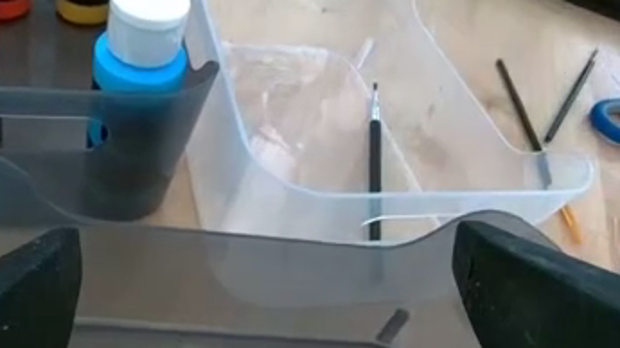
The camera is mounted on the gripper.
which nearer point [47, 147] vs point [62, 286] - Point [62, 286].
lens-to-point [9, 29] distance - 31.7 cm.
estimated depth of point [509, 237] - 10.3 cm.
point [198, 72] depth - 22.6 cm.
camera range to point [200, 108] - 22.6 cm.
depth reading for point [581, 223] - 37.1 cm.
